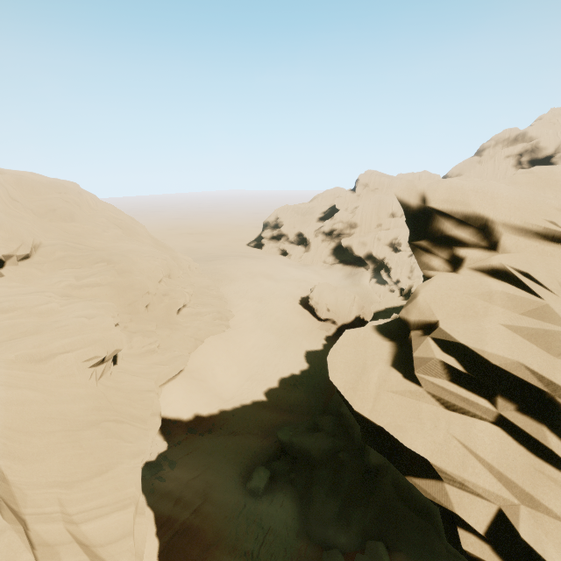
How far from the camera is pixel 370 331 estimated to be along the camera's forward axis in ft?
20.4

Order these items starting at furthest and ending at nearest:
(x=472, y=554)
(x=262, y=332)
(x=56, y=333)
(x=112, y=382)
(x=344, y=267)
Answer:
(x=344, y=267) → (x=262, y=332) → (x=112, y=382) → (x=56, y=333) → (x=472, y=554)

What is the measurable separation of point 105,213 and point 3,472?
101 feet

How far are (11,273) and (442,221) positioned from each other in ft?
83.8

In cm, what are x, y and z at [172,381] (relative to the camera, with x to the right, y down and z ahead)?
(-982, 919, 2545)

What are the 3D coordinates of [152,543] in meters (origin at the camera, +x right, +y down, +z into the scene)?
(-6.23, 12.83, 13.71)

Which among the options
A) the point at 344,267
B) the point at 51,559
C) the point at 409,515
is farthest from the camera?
the point at 344,267

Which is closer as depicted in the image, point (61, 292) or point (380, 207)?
point (61, 292)

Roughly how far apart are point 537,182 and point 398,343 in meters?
5.45

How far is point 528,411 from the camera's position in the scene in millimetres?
3973

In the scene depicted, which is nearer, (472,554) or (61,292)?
(472,554)

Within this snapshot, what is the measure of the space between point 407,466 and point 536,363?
251cm

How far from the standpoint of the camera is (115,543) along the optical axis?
31.4 ft

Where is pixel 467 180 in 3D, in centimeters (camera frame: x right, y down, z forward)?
(438, -235, 657)

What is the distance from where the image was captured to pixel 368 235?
76188 mm

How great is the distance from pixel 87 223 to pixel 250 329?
2328 centimetres

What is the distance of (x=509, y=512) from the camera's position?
3643mm

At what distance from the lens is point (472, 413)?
439cm

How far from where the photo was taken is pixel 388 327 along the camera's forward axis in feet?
20.3

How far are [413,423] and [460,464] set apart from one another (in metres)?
0.75

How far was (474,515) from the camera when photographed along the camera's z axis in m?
3.82

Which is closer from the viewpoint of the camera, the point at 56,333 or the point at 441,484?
the point at 441,484

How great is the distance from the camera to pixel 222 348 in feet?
110
